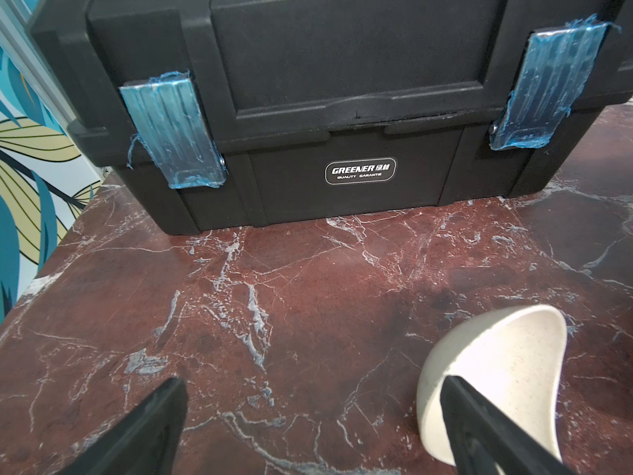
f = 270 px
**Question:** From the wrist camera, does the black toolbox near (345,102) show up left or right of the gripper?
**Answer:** right

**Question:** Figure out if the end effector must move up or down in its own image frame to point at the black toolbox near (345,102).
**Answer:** up

